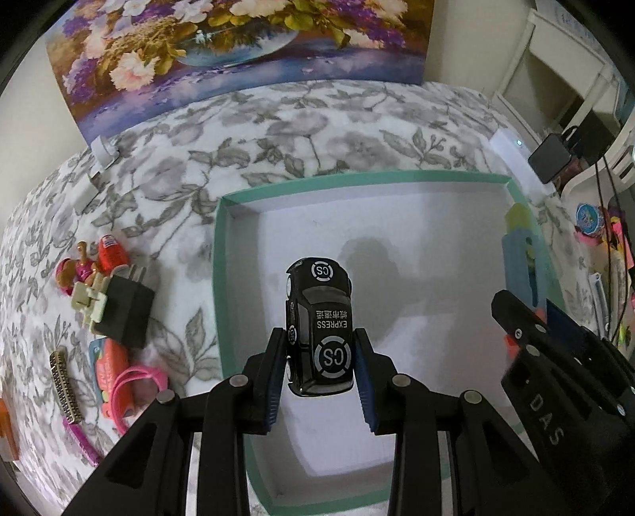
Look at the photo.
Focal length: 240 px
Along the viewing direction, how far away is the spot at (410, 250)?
183 mm
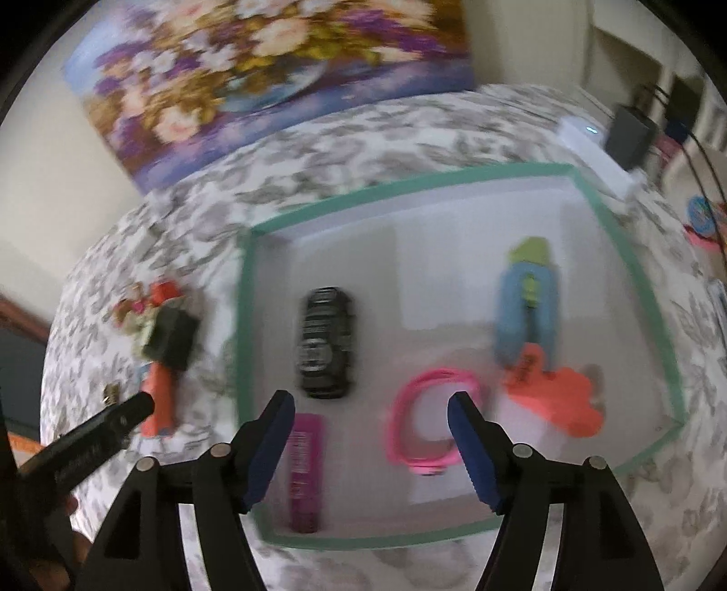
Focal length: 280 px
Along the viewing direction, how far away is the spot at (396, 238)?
204 mm
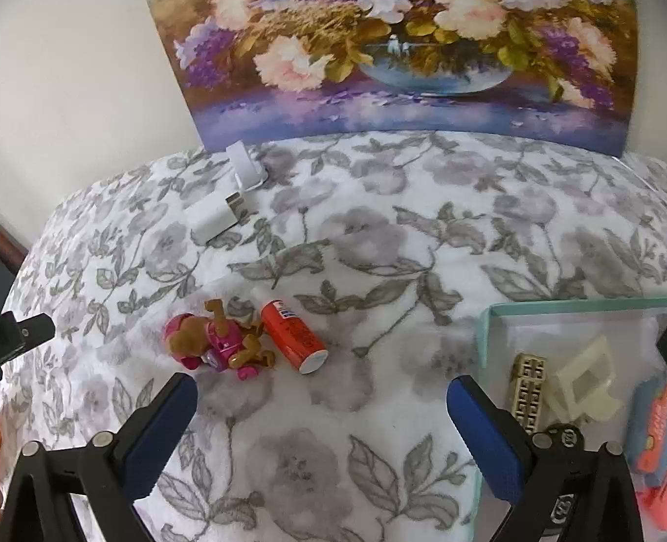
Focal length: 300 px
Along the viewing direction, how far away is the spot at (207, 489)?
153 mm
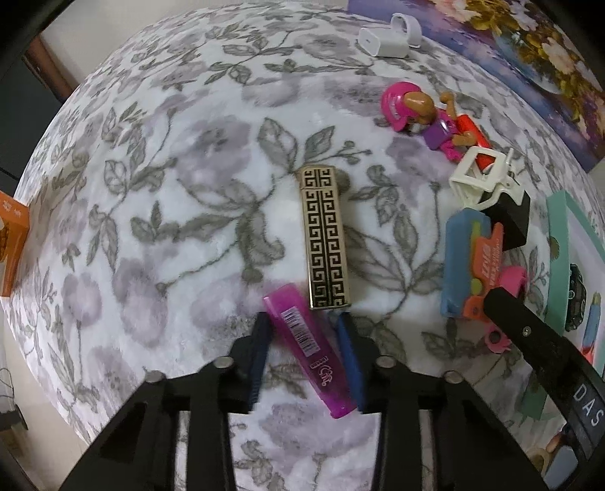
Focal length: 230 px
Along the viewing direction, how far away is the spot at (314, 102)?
152 mm
